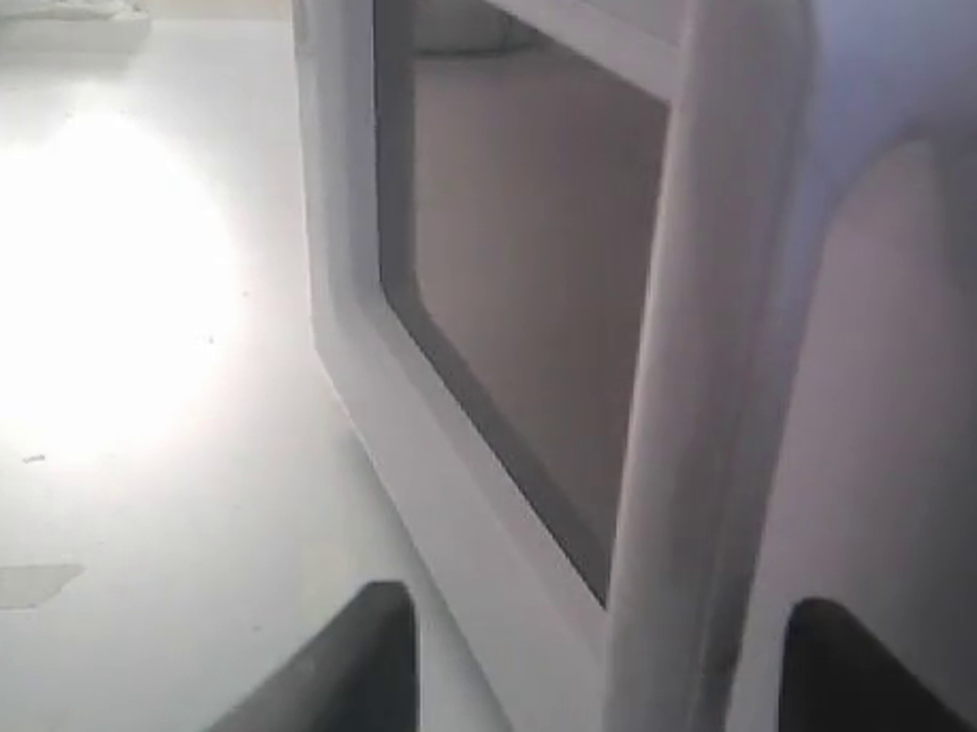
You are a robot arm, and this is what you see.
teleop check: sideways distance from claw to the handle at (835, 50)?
Right 18 millimeters.
